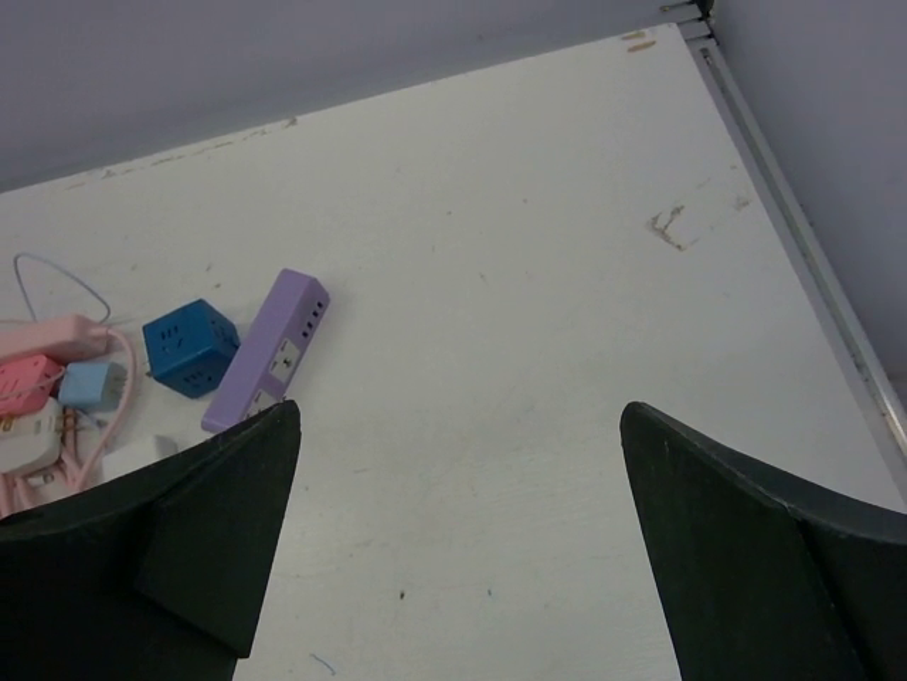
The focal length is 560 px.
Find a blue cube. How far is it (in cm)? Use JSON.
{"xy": [193, 341], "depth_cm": 47.1}
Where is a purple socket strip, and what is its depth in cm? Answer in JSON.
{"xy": [265, 362], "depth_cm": 46.4}
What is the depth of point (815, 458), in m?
0.414
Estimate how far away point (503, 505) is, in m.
0.437
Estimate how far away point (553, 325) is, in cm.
49.0
